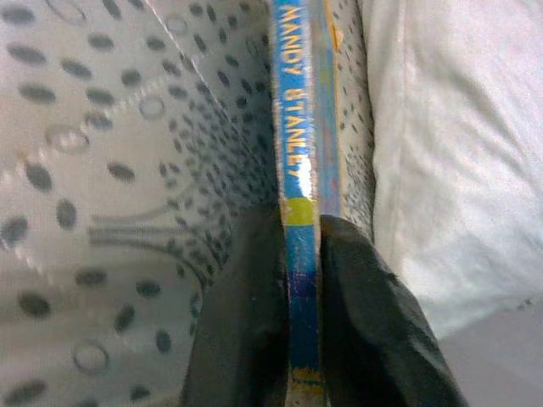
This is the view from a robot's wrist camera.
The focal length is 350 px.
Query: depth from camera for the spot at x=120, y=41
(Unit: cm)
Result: roughly 10 cm
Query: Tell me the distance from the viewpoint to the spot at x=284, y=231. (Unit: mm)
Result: roughly 74 mm
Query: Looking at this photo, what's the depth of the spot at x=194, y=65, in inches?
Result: roughly 5 in
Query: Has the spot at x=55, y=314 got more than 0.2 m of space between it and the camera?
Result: no
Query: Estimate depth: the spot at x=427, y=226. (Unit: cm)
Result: roughly 25 cm
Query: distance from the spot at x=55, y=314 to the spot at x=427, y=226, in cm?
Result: roughly 23 cm
